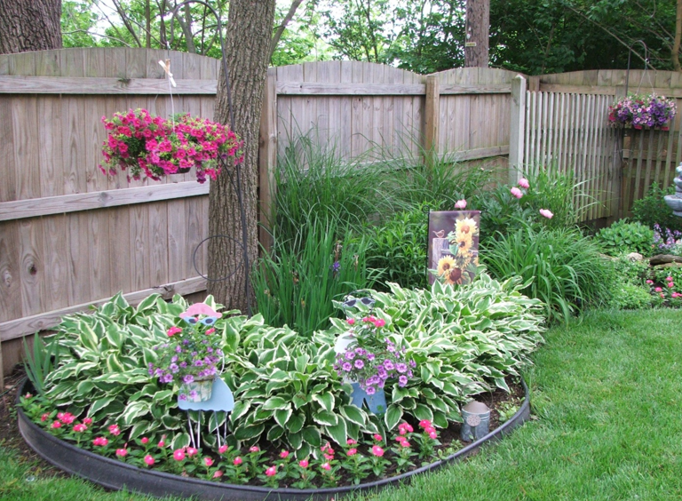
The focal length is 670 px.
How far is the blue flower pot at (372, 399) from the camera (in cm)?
318.8
